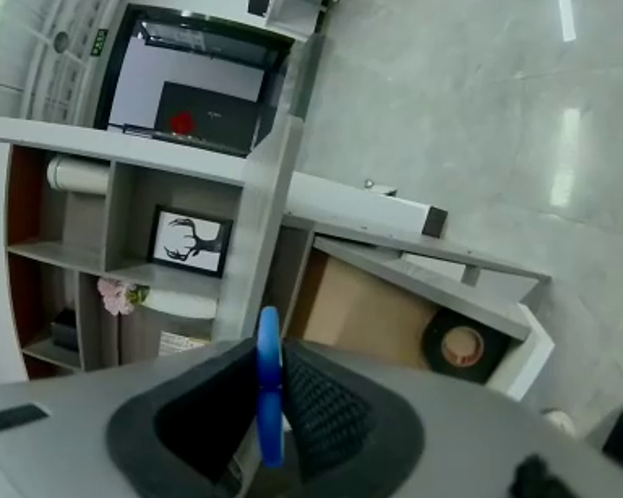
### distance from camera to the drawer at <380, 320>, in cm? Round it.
Depth: 27 cm.

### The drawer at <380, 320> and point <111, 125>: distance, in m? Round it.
I'd say 4.33 m.

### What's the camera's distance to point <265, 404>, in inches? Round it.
Close to 4 in.

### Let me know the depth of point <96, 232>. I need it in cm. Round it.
I'd estimate 49 cm.

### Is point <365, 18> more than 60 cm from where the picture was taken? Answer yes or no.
Yes

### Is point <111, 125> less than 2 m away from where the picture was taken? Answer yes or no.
No

